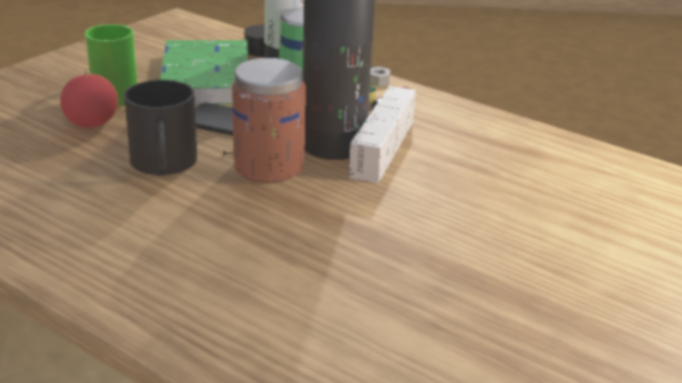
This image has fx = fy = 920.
Check which of the bottle at <338, 39> and point <66, 52> is farther from the camera. Point <66, 52>
What is the distance between the camera and point <77, 205>? Answer in inches. 42 inches
how far is it the box at <382, 135> to the bottle at <338, 39>
Answer in inches. 5 inches
What's the camera's distance to the mug at <160, 127>? Answer in inches. 43 inches
